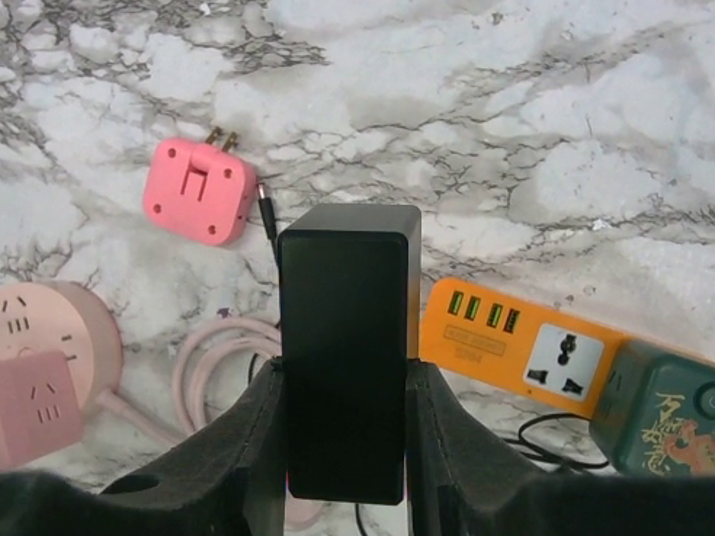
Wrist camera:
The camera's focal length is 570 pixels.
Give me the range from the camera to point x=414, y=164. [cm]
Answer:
34.6 centimetres
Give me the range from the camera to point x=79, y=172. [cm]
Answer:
40.1 centimetres
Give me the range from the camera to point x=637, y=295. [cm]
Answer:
31.5 centimetres
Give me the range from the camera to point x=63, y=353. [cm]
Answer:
36.6 centimetres
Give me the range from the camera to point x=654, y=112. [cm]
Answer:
31.5 centimetres
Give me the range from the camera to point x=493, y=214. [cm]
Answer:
33.5 centimetres
